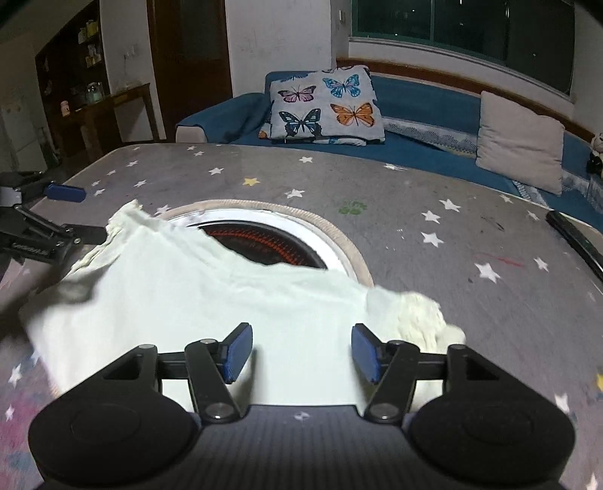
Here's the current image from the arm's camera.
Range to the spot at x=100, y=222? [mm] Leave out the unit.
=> 327
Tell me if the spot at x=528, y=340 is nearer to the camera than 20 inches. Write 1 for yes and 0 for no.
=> 1
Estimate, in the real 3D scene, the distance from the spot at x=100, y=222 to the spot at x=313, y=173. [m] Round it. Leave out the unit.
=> 0.33
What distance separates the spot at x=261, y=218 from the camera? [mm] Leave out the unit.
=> 318
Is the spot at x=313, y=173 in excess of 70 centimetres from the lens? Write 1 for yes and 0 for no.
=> 0
